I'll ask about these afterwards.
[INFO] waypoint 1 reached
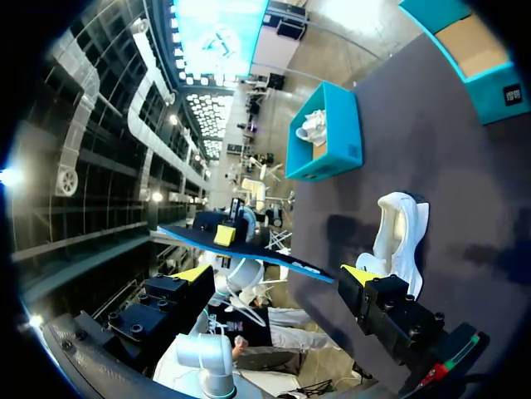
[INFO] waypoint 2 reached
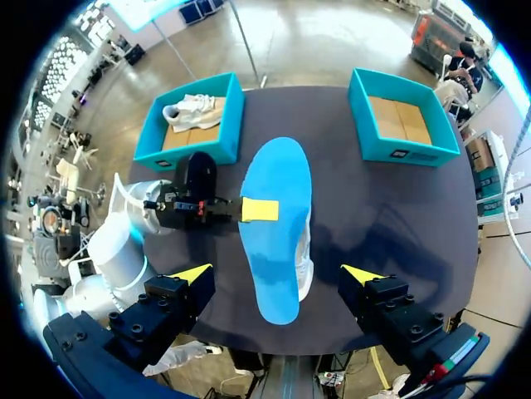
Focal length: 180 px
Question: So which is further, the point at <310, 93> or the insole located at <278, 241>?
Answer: the point at <310, 93>

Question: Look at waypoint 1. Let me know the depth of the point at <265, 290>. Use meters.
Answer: 3.89 m

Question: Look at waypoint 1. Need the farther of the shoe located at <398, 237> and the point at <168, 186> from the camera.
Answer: the point at <168, 186>

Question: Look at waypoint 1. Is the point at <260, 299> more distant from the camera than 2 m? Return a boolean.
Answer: true

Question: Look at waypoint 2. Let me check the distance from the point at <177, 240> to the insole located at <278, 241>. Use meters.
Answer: 0.48 m

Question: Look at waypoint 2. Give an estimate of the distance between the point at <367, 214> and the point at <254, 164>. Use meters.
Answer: 0.40 m

